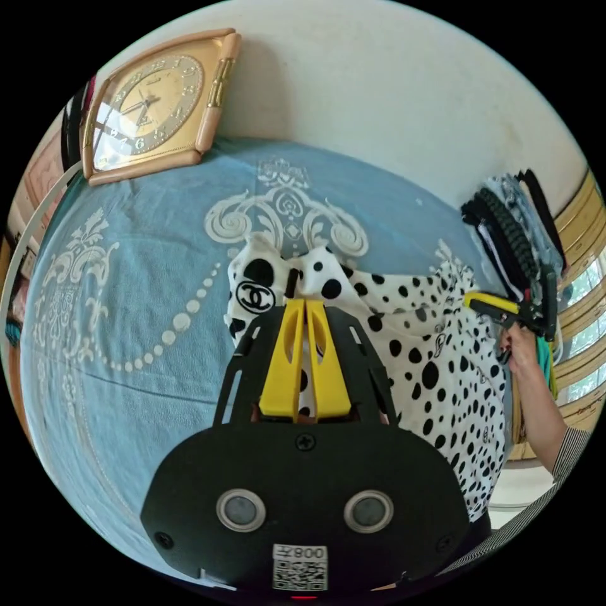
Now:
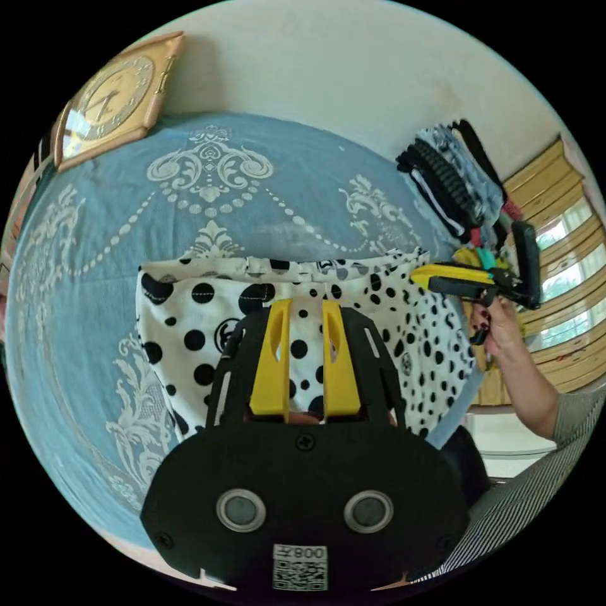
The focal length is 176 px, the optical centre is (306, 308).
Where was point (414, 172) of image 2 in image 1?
[481, 226]
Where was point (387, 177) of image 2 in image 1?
[458, 235]
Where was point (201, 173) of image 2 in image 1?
[283, 240]
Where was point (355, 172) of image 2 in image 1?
[436, 237]
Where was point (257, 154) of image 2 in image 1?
[346, 215]
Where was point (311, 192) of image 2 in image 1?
[407, 275]
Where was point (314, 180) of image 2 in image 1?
[407, 257]
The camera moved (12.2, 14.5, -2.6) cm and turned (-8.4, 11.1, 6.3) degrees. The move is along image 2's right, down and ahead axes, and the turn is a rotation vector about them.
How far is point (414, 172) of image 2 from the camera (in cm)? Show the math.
In image 1: (481, 226)
Lens distortion: too large to triangulate
Estimated depth ≈ 65.6 cm
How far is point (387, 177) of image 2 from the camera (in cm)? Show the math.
In image 1: (458, 235)
Lens distortion: too large to triangulate
Estimated depth ≈ 61.8 cm
